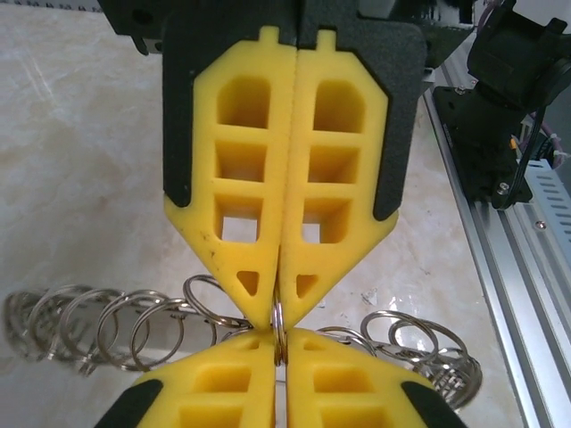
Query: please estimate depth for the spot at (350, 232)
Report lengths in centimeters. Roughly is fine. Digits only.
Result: 8
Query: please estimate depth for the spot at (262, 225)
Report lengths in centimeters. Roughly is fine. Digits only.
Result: 8
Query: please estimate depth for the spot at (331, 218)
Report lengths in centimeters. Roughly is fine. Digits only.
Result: 9
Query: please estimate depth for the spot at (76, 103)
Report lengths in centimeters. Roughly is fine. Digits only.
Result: 43
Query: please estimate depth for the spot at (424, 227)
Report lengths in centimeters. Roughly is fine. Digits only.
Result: 35
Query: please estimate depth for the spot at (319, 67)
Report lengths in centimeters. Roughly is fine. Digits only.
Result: 7
